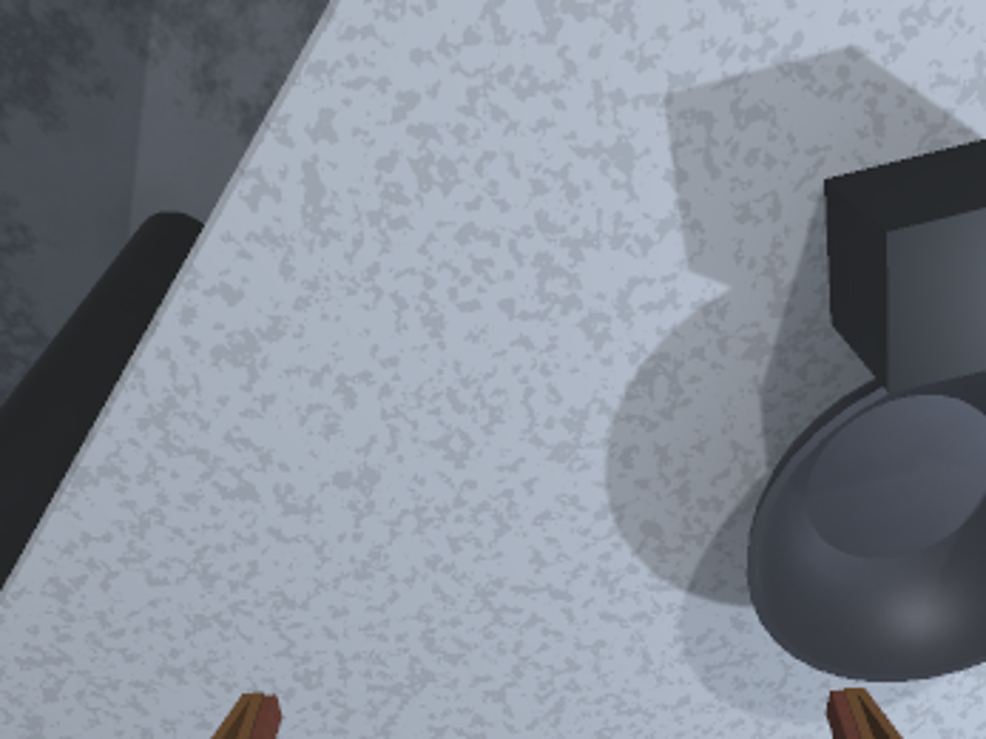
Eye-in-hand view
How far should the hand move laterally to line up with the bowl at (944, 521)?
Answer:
Maybe 0.134m right.
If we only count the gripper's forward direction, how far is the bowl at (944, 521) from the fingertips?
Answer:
Roughly 0.159m.
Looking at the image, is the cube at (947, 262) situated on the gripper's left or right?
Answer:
That's right.
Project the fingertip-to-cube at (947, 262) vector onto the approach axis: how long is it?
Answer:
About 0.118m.
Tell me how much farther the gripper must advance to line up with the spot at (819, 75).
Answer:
0.160m ahead.
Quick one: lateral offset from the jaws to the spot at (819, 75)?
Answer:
0.068m right, approximately.
